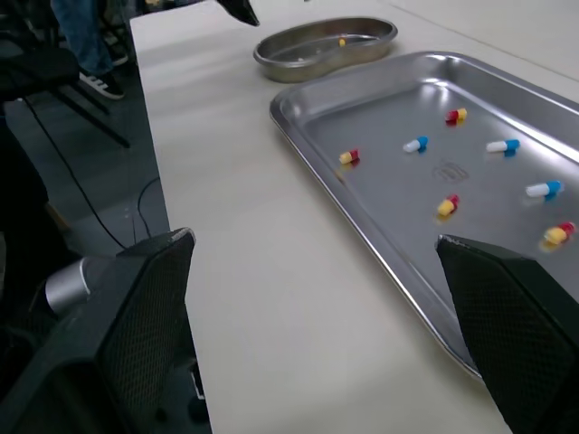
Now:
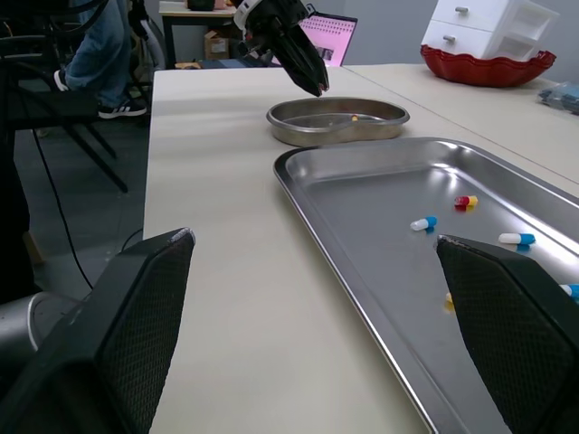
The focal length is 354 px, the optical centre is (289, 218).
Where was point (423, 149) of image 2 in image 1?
[412, 66]
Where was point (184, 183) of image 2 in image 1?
[188, 140]
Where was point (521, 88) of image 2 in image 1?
out of view
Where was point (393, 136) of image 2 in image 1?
[383, 54]
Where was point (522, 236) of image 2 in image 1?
[508, 143]
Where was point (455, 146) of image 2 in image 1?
[444, 57]
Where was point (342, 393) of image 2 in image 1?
[354, 301]
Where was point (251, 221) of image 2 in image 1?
[257, 167]
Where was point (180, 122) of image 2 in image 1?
[170, 75]
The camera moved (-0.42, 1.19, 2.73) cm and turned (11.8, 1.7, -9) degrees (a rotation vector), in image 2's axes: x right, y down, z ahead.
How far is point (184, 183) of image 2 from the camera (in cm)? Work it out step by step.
In image 1: (188, 140)
Lens distortion: small
Without the rotation = (188, 140) rotated by (-11.8, -1.7, 9) degrees = (187, 198)
Parallax in y = 198 - 183 = 15 px
Pixels from centre = 198 - 218 = -20 px
Depth = (focal length * move down - pixels from centre * move ahead) / parallax = (354 * 1.19 - (-20) * 2.73) / 15 = (421.26 - (-54.6)) / 15 = 475.86 / 15 = 31.7 cm
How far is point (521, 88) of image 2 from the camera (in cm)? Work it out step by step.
In image 1: out of view, so can't triangulate
Depth by eye: about 70.4 cm
